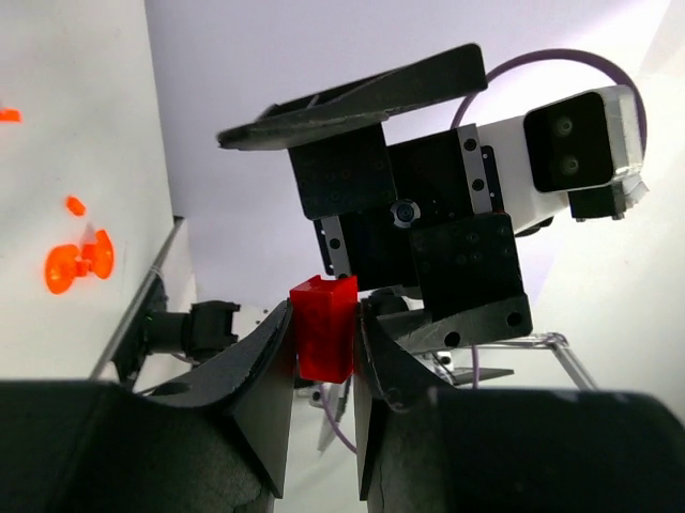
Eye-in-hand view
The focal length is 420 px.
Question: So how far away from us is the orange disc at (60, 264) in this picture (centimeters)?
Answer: Estimated at 40.2 centimeters.

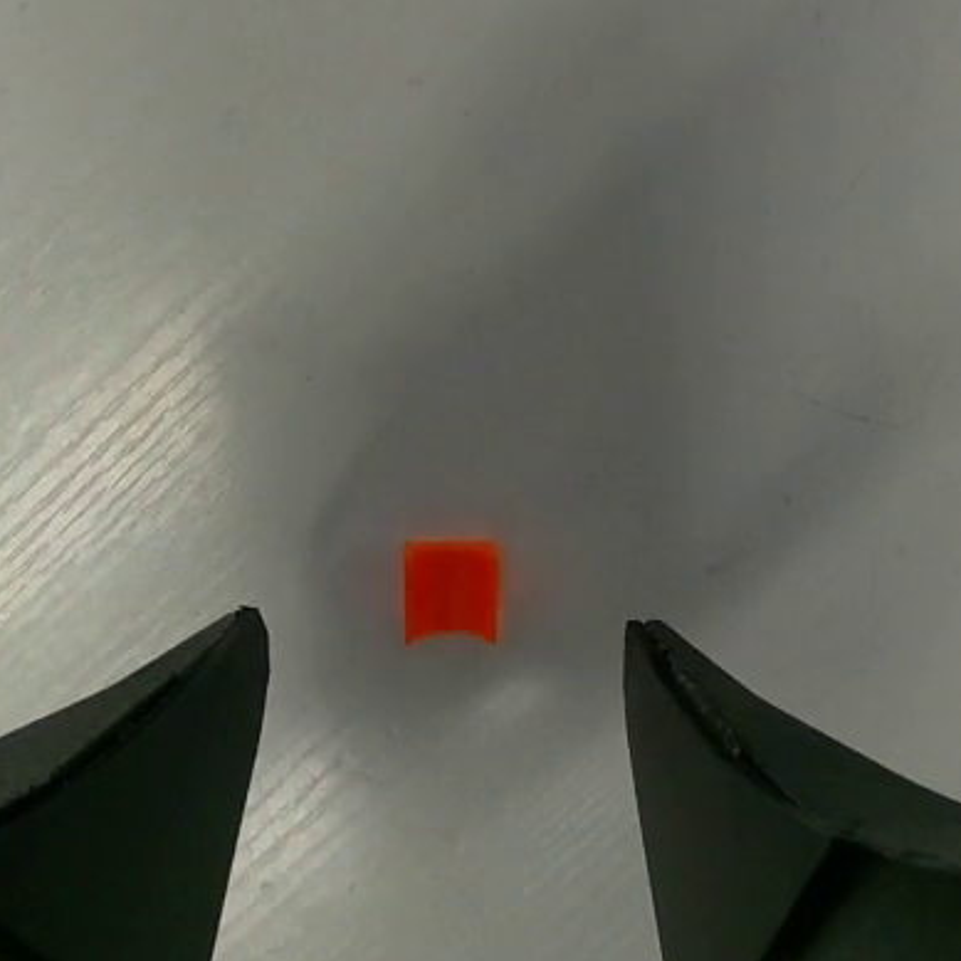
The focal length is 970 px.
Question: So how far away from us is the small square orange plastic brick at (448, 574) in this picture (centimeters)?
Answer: Estimated at 16.7 centimeters.

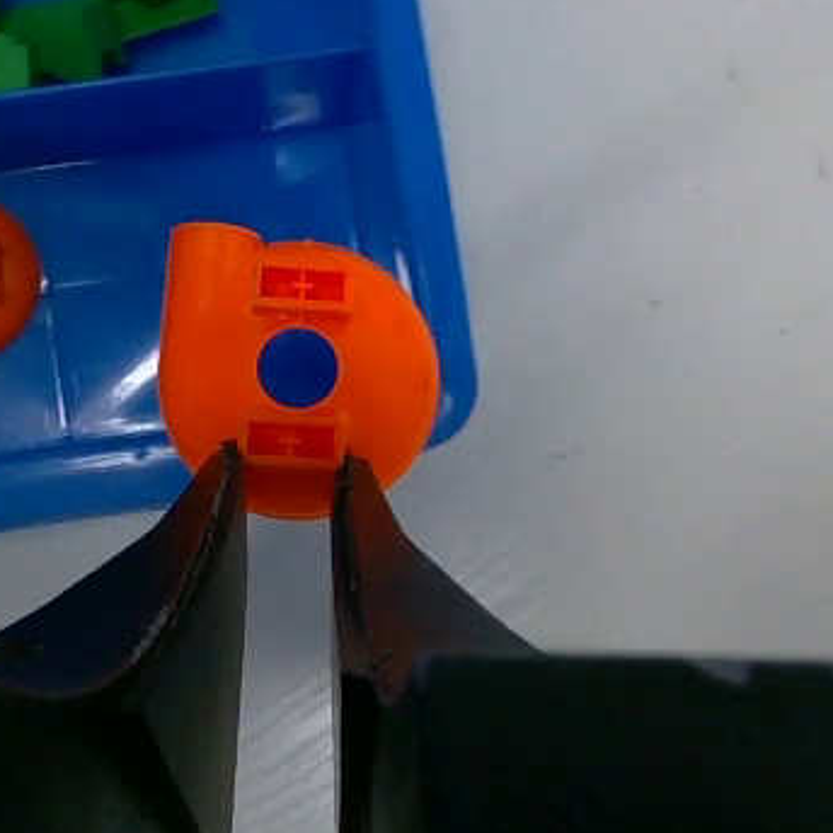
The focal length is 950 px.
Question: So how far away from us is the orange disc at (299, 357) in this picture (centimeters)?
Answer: Estimated at 15.3 centimeters.

